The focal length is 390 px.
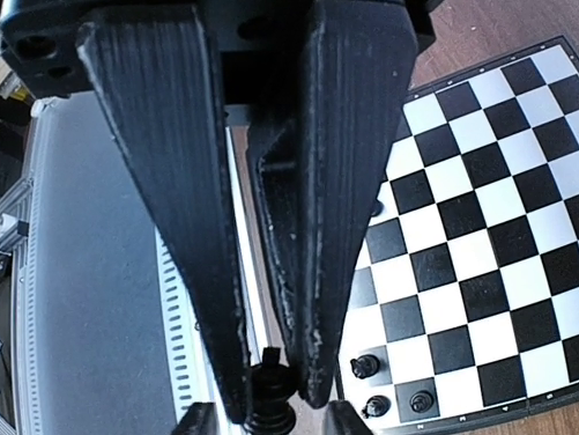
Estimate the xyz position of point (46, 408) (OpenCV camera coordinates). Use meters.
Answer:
(-0.376, 0.305, 0.484)

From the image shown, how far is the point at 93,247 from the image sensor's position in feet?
1.686

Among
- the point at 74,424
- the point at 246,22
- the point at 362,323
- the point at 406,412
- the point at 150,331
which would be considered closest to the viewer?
the point at 246,22

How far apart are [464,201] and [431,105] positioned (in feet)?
0.296

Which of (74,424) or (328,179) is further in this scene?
(74,424)

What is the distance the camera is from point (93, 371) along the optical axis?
44.8 centimetres

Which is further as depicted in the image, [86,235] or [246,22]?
[86,235]

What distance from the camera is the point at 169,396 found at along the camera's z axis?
378mm

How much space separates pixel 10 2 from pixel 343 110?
57 millimetres

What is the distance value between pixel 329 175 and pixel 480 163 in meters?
0.261

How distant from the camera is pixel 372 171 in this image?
65 mm

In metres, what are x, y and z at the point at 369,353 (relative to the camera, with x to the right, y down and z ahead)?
(0.062, 0.103, 0.284)

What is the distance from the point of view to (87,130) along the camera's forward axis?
627mm

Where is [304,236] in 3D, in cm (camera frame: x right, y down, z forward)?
(0.3, 0.3, 6.7)

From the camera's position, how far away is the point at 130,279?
455mm

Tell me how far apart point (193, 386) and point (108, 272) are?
20.9 cm

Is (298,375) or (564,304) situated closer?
(298,375)

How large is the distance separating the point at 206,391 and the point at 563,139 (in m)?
0.389

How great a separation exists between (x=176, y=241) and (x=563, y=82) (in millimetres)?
334

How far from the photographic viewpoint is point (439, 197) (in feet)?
0.951

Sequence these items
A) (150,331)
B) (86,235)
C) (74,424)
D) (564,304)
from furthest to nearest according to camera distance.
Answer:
1. (86,235)
2. (74,424)
3. (150,331)
4. (564,304)

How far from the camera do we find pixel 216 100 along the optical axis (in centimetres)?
5.5

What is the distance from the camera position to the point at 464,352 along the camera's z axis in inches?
9.85
